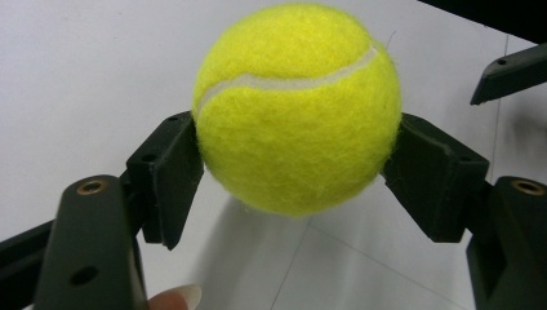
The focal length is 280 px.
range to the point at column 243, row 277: 13.2 centimetres
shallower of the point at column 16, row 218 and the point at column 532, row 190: the point at column 532, row 190
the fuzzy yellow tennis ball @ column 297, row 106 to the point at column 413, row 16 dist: 26.5 centimetres
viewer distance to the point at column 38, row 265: 6.1 centimetres
